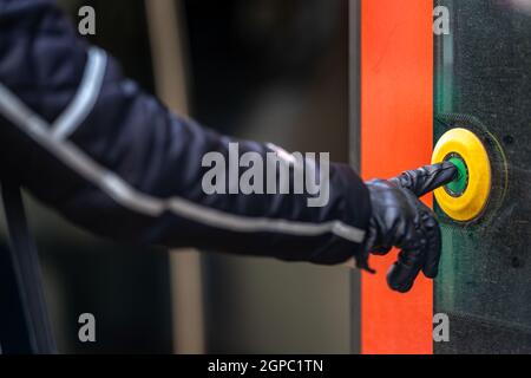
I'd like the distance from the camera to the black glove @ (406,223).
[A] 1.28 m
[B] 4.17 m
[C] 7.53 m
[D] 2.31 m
[A] 1.28 m
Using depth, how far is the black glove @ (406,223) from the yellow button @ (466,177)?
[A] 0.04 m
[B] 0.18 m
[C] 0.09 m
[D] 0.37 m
[B] 0.18 m
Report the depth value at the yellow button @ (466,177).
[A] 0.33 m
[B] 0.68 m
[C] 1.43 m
[C] 1.43 m
